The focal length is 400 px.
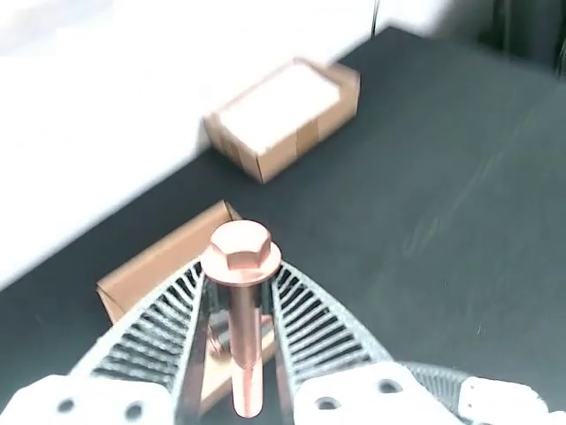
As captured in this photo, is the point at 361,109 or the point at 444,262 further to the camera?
the point at 361,109

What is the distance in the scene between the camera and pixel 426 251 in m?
0.507

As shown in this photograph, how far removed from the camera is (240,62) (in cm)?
67.8

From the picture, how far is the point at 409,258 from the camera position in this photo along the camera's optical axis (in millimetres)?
502

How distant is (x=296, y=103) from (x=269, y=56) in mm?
109

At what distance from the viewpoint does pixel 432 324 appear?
44.3 cm

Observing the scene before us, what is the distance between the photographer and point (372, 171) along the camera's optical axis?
611mm

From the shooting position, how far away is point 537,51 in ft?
2.964

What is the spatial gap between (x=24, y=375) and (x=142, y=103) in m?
0.385

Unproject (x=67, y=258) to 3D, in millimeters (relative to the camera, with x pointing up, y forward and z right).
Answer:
(-76, 572, -294)

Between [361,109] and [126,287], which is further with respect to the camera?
[361,109]

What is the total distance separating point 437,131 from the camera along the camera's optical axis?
2.169 ft

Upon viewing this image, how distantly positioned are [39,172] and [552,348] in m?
0.650

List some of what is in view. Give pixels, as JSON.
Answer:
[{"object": "copper bolt", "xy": [240, 305]}]

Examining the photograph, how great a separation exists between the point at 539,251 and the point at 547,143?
0.222 m

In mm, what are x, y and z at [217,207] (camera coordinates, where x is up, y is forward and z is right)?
(-3, 560, -79)

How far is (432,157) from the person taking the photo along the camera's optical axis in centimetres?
62.2
